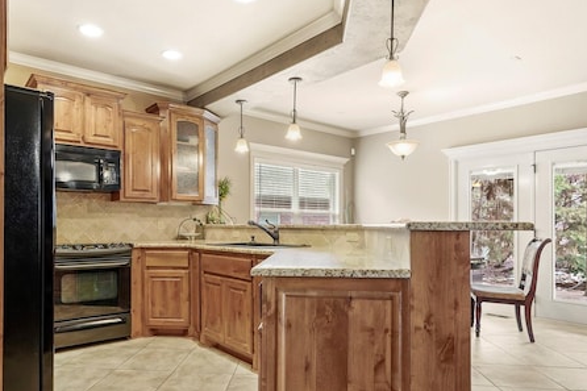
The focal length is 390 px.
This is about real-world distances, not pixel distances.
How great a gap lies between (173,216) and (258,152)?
1693 mm

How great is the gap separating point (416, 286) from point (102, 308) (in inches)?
119

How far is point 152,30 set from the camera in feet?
10.7

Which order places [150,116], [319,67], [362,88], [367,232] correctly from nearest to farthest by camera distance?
[367,232] < [319,67] < [150,116] < [362,88]

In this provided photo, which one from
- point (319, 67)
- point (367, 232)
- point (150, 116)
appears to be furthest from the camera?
point (150, 116)

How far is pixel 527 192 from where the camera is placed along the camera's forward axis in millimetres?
5184

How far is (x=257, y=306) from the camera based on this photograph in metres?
2.94

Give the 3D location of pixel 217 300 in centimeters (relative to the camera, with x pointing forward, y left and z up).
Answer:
(335, 67, -93)

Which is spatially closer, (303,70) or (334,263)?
(334,263)

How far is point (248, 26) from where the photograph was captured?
326 centimetres

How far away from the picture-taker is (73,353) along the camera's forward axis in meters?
3.18

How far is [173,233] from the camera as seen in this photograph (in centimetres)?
460

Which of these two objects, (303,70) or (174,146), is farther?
(174,146)

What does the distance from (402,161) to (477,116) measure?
1225 mm

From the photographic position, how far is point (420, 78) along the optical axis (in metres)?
4.58

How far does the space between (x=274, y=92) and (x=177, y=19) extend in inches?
52.6

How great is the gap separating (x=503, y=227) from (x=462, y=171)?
15.0 feet

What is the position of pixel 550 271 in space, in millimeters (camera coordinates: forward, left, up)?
(4937, -3070, -931)

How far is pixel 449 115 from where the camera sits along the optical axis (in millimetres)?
6003

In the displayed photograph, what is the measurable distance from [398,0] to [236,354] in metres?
2.87

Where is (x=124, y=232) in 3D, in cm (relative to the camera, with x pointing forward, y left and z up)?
(419, 189, -41)

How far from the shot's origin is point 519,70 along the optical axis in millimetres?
4397

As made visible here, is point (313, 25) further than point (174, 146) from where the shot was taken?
No
